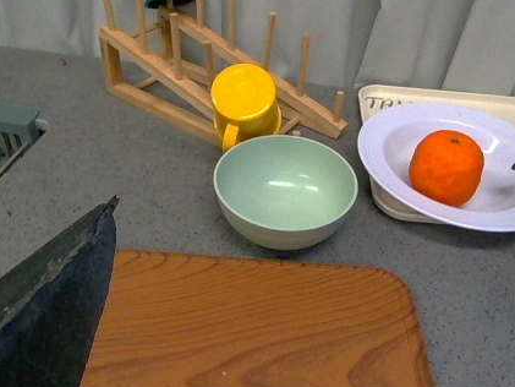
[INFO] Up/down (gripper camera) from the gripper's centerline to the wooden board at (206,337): Down.
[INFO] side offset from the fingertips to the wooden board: 5.9 centimetres to the left.
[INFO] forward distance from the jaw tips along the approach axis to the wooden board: 16.8 centimetres.
